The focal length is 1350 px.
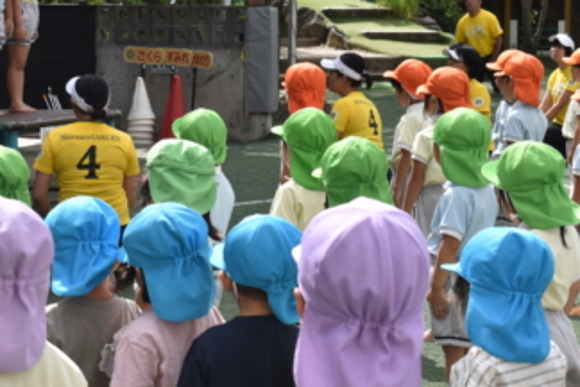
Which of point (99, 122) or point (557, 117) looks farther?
point (557, 117)

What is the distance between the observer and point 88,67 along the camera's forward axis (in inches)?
667

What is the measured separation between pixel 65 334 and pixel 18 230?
1120 mm

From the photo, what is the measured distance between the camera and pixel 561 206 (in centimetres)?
574

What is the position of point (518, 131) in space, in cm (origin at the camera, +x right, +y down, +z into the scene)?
(155, -42, 928)

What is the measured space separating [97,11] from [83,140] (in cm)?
1025

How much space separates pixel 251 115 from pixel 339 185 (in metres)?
10.5

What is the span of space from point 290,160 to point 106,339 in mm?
2933

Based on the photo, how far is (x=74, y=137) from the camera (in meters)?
7.02

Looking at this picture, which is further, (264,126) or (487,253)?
(264,126)

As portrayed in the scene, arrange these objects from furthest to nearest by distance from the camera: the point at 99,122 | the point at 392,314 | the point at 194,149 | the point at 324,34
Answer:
the point at 324,34
the point at 99,122
the point at 194,149
the point at 392,314

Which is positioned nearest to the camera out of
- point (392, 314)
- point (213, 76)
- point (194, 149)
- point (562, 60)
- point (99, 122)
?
point (392, 314)

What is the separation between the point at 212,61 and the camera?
16.5 m

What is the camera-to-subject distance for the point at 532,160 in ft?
18.7

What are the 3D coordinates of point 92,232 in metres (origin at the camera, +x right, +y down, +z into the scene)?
(-0.62, 0.12, 4.24)

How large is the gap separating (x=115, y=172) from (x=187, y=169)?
4.39ft

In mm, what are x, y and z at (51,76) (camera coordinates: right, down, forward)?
(-2895, -1419, 16246)

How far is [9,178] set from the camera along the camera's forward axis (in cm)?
615

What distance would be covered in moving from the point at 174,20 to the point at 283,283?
13362mm

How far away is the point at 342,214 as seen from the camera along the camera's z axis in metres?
3.11

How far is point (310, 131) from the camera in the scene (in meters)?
7.06

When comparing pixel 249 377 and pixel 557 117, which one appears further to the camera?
pixel 557 117

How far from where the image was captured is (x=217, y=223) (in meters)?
6.84
